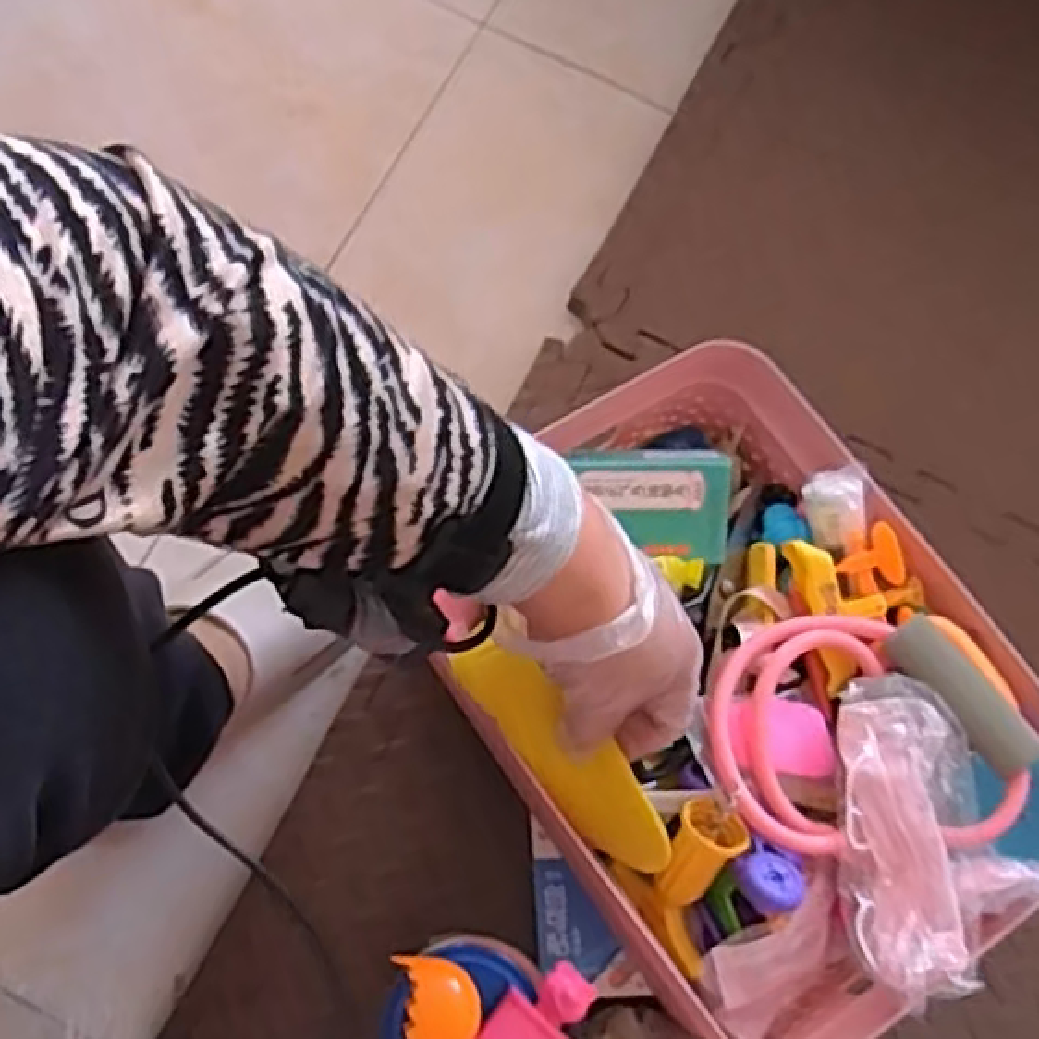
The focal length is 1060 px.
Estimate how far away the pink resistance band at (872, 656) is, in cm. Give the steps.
Edges: (705, 736), (1036, 736)
Real size ≈ 17.8 cm
Size in pixels = 1036 − 705 = 331 px
Distance = focal length × real size ÷ size in pixels = 1060 × 17.8 ÷ 331 = 57.0 cm
